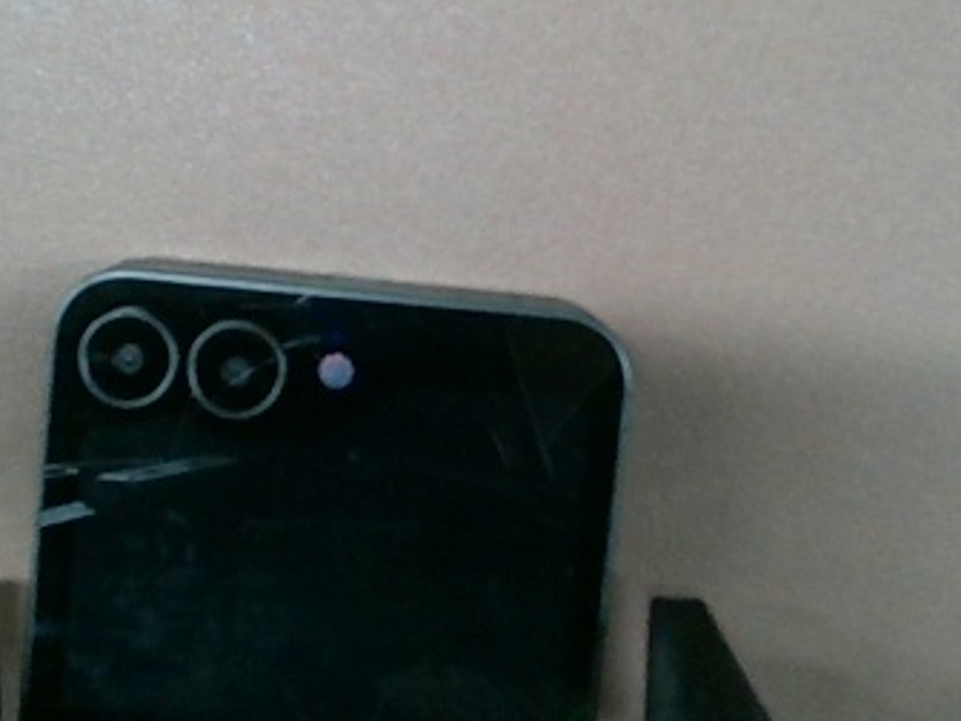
Please find the distance between the small squarish black phone at column 313, row 673 and the gripper's fingertips. (Unit: millimetres) No need to be exact.
=> about 24 mm
